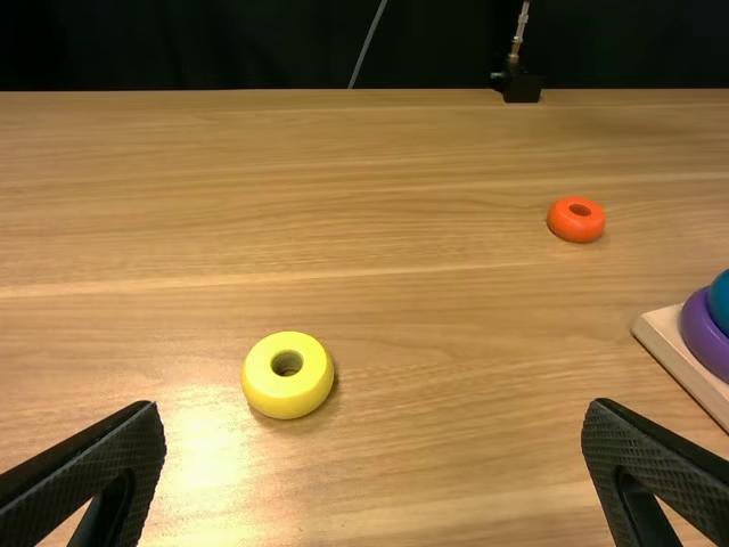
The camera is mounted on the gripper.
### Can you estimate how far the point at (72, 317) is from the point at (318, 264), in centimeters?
Close to 15.8 centimeters.

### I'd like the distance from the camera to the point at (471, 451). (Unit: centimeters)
22.0 centimeters.

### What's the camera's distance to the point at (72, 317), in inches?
Close to 10.7 inches.

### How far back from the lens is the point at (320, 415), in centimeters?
The point at (320, 415) sits about 23.2 centimeters away.

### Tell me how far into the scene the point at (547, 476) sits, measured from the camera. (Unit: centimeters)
21.1 centimeters.

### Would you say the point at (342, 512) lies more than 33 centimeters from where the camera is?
No

